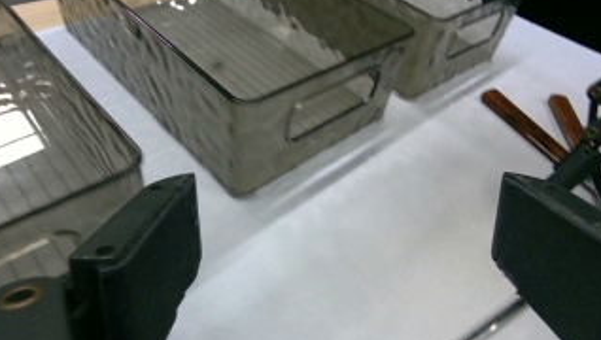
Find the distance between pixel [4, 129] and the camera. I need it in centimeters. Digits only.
26.9
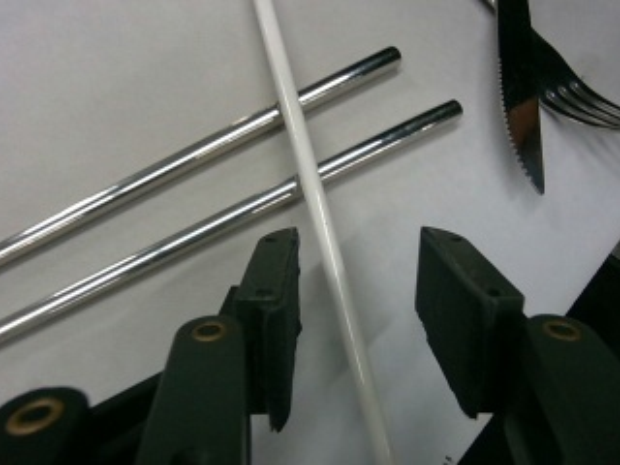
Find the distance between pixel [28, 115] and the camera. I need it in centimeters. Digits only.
13.4
